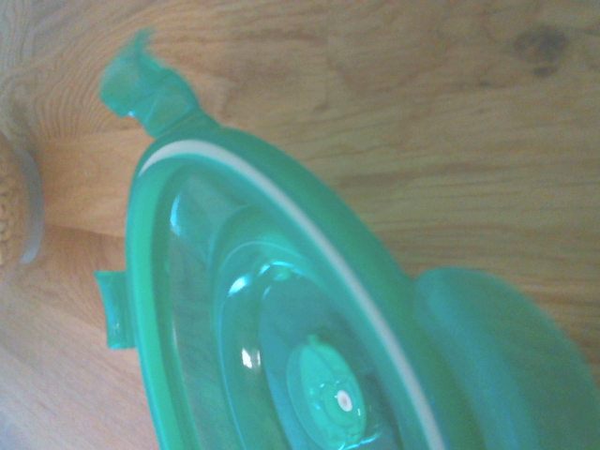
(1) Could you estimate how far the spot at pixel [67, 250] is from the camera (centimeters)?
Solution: 31.2 cm
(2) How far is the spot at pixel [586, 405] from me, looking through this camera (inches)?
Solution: 4.6 in
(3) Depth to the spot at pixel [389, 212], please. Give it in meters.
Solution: 0.153 m
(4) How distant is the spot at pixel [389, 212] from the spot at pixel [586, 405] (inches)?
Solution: 2.5 in
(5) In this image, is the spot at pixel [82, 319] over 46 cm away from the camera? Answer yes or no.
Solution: no
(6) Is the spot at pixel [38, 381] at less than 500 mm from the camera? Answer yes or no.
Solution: yes
